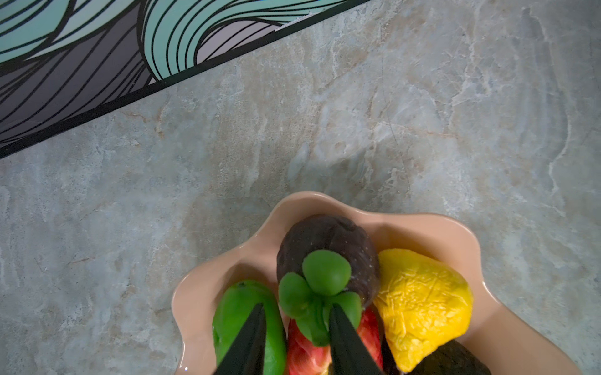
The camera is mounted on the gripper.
| the fruit bowl @ (x=228, y=269) depth | 15.3 cm |
| the red apple @ (x=303, y=354) depth (from camera) | 12.6 cm |
| camera proximity the dark fruit @ (x=325, y=240) vs the spot at (x=84, y=173) | the dark fruit @ (x=325, y=240) |
| the spot at (x=209, y=199) camera distance | 21.6 cm |
| depth to the spot at (x=122, y=345) | 20.9 cm |
| estimated depth of the spot at (x=333, y=323) | 8.4 cm |
| the spot at (x=225, y=182) distance to camera | 21.6 cm |
| measured depth of the spot at (x=128, y=118) | 23.5 cm |
